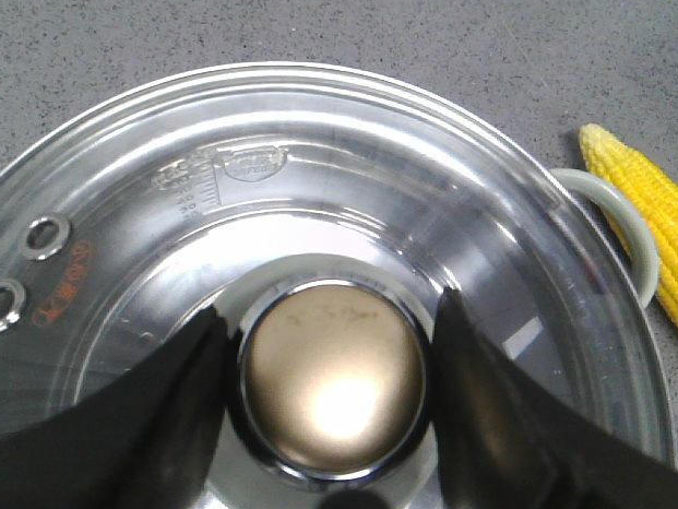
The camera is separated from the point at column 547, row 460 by 2.8 inches.
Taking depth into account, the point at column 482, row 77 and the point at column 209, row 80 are 10.3 inches apart.
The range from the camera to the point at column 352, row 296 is 4.4 inches.
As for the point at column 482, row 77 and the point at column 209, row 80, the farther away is the point at column 482, row 77.
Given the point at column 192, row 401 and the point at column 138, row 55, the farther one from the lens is the point at column 138, row 55.
